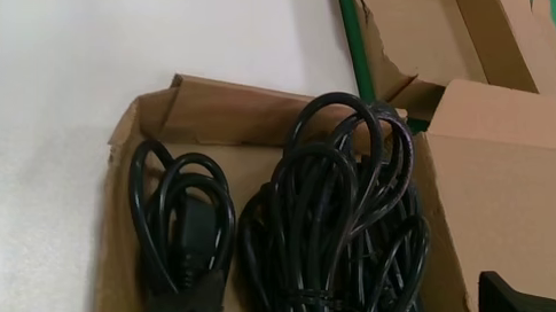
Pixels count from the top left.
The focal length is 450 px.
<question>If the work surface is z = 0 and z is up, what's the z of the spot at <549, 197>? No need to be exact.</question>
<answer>2 inches</answer>
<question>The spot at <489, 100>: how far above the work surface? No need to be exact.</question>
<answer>3 inches</answer>
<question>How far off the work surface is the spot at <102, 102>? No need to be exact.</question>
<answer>0 inches</answer>
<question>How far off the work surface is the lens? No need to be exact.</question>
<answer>11 inches</answer>
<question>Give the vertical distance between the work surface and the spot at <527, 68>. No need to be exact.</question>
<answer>2 inches</answer>
